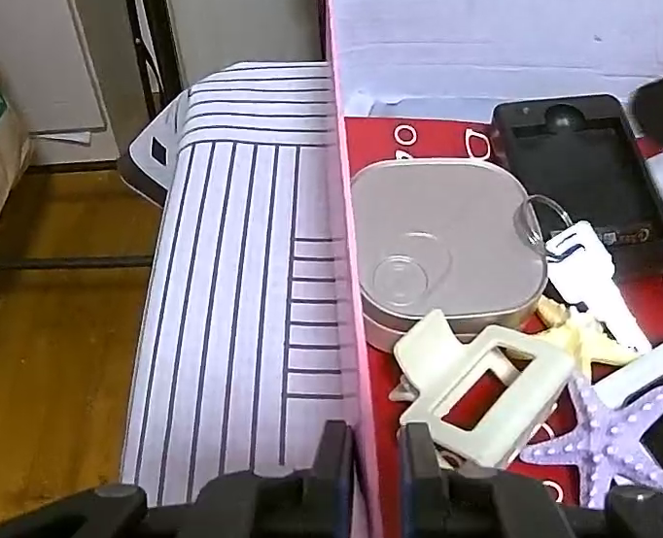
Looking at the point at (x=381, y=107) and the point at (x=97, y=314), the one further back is the point at (x=97, y=314).
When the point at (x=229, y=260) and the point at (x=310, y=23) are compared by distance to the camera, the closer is the point at (x=229, y=260).
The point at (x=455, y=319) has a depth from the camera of 243 mm.
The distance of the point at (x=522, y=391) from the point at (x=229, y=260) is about 133 mm.
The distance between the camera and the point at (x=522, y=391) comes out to 218 mm.
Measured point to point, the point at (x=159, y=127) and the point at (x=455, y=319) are 265 mm apart.
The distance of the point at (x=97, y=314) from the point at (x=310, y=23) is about 564 mm.
